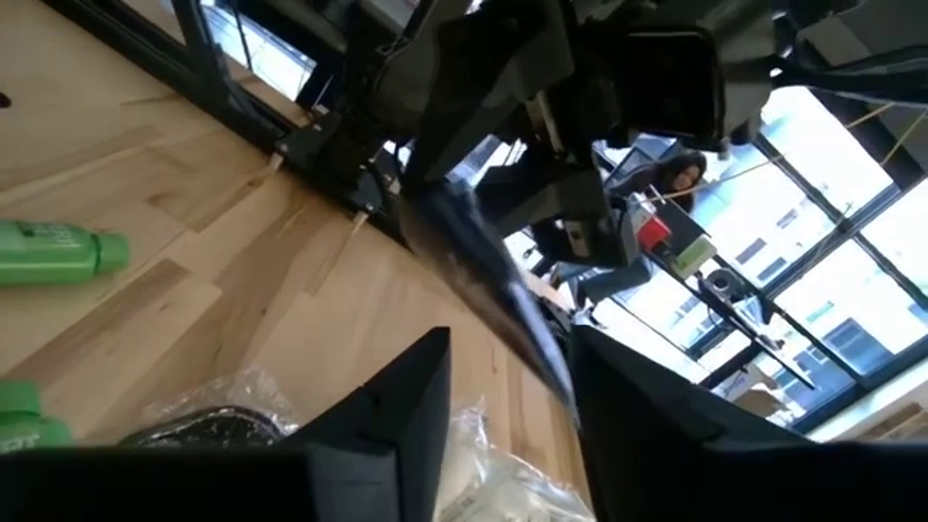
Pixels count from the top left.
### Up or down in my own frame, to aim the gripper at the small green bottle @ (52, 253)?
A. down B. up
A. down

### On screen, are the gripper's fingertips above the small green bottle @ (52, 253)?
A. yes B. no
B. no

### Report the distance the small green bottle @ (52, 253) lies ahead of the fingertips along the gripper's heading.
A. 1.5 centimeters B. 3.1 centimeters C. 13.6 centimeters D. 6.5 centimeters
C. 13.6 centimeters

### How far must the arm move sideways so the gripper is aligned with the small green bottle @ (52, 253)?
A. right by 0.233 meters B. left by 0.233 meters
B. left by 0.233 meters

